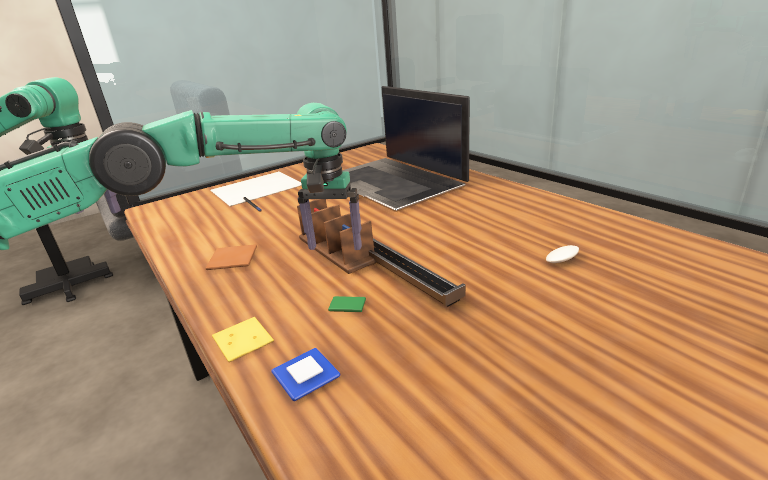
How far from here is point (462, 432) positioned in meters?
0.64

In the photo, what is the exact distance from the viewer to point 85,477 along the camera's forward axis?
1.51 m

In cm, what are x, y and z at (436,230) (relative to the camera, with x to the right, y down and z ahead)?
(14.4, -2.6, 123.4)

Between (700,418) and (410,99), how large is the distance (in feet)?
4.15

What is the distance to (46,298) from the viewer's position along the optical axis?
2592mm

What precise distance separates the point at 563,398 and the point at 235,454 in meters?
1.27

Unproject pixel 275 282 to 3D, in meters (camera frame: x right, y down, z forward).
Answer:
(-0.254, 0.100, 1.055)

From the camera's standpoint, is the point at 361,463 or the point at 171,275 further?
the point at 171,275

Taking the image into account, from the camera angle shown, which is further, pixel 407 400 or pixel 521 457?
pixel 407 400

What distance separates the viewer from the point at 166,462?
5.060 feet

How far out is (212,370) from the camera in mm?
860

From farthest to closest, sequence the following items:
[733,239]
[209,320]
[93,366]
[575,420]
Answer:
[733,239], [93,366], [209,320], [575,420]

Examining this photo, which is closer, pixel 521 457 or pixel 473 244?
pixel 521 457

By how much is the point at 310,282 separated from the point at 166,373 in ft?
4.19

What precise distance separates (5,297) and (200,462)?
6.515 ft

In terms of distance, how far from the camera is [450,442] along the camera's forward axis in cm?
63.0

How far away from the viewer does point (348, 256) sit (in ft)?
3.51

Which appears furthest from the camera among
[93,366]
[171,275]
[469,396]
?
[93,366]

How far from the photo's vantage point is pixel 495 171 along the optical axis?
3933 millimetres

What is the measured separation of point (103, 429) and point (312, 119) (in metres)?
1.65

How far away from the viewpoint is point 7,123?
799mm

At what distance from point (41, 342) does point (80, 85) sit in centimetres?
217.8

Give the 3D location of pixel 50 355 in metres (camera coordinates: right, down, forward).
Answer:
(-1.568, 0.543, 2.118)
